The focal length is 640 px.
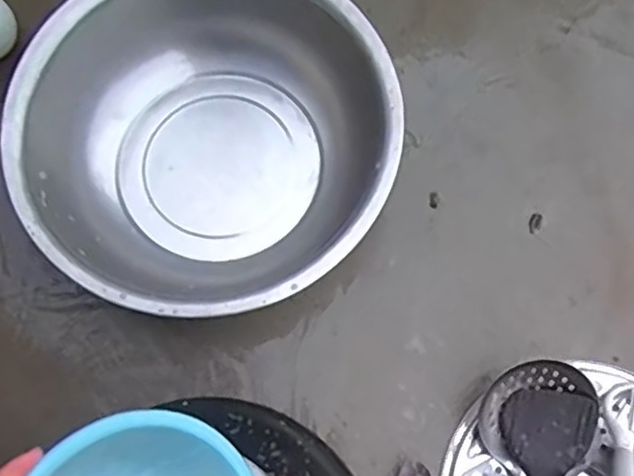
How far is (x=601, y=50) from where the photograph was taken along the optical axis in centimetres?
78.4

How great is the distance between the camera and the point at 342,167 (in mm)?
689

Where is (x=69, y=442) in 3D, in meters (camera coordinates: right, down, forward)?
(-0.187, 0.154, 0.479)

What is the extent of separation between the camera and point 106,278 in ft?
1.997

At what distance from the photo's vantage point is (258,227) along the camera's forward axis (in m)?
0.727

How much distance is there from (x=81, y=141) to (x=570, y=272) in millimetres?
551

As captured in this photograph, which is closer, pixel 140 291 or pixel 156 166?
pixel 140 291

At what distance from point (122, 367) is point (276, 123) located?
325mm

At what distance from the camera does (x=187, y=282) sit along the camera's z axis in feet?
2.219

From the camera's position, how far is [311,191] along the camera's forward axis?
2.404 feet

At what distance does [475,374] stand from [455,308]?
0.072 m

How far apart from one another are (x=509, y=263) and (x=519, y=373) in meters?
0.128

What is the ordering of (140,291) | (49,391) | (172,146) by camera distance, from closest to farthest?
(140,291), (49,391), (172,146)

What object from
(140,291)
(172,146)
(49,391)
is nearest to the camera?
(140,291)

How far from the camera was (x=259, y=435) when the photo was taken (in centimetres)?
61.2

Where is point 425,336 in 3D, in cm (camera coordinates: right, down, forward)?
(11.5, 10.5, 67.8)

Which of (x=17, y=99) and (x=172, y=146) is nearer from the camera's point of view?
(x=17, y=99)

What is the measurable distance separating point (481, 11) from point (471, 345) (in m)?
0.404

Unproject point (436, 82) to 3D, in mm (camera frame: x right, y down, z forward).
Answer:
(140, -183, 766)

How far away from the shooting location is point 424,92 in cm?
76.0

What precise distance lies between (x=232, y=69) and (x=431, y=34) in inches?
9.57

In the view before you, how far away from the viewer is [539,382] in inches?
25.00
